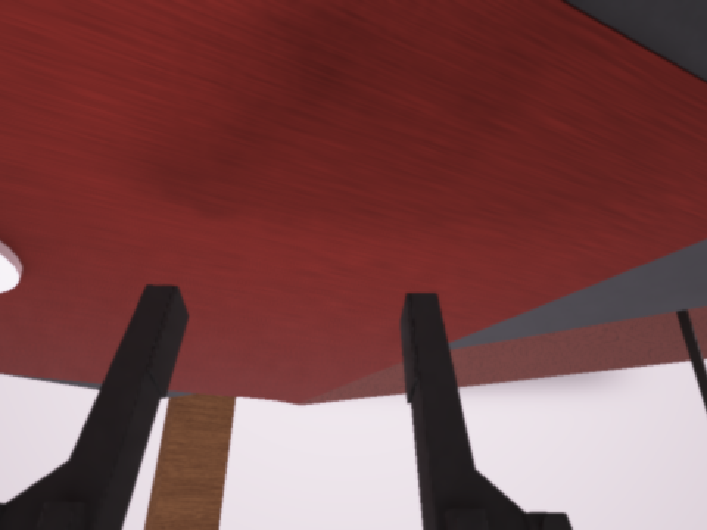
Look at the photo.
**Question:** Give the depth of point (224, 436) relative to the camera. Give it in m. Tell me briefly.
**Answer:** Point (224, 436) sits about 1.455 m away.

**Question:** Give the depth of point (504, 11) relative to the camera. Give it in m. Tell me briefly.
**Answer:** Looks like 0.079 m.

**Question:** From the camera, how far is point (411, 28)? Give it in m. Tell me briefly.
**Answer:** Point (411, 28) sits about 0.082 m away.

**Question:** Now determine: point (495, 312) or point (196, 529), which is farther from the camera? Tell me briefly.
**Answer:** Point (196, 529) is further.

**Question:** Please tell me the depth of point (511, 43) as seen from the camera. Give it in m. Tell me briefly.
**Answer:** Roughly 0.084 m from the viewpoint.

